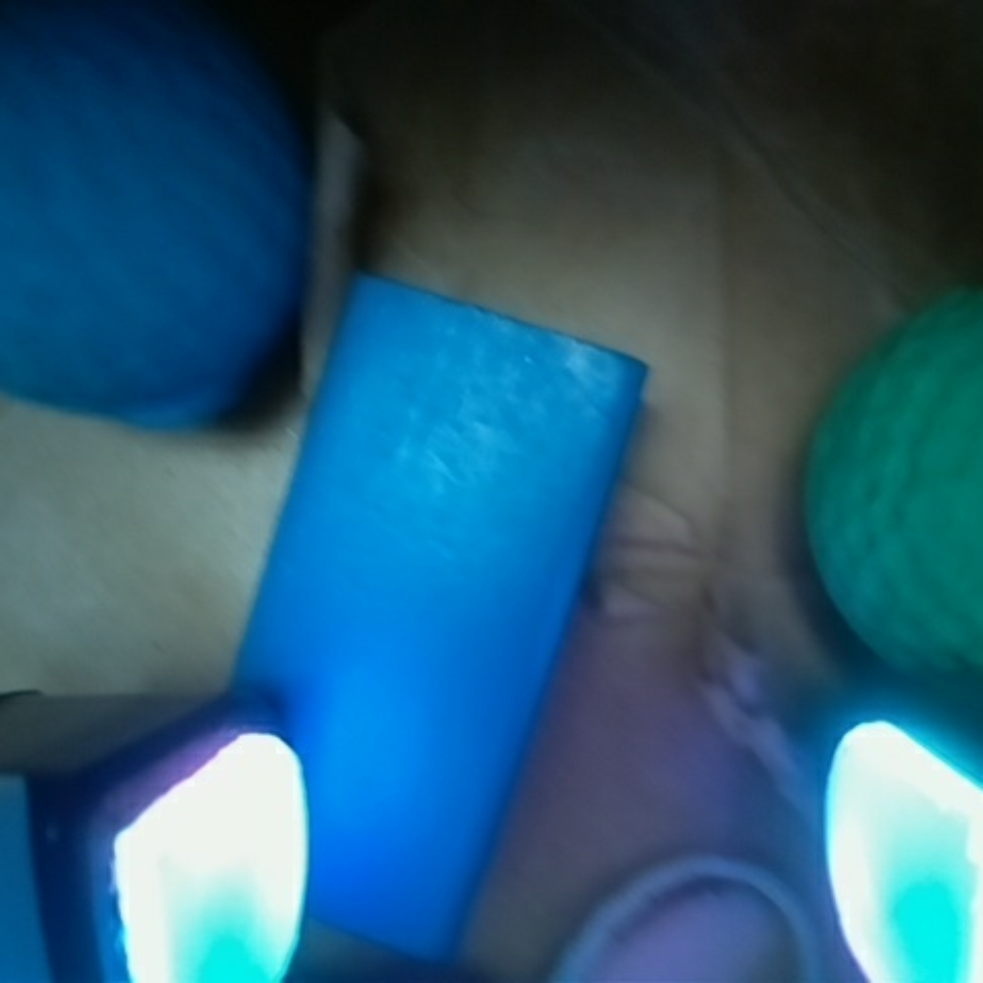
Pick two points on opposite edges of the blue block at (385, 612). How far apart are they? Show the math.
Real span ≈ 4.1 cm
Edges: (265, 574), (553, 666)
Apparent span = √((553 - 265)² + (666 - 574)²) = 302 px
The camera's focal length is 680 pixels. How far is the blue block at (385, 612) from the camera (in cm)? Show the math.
Depth = focal length · real span / apparent span = 680 · 4.1 / 302 = 9.2 cm
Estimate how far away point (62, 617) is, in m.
0.107
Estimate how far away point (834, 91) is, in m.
0.109
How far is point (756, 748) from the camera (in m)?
0.109
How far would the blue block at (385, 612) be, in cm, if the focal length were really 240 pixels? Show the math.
Depth = focal length · real span / apparent span = 240 · 4.1 / 302 = 3.3 cm
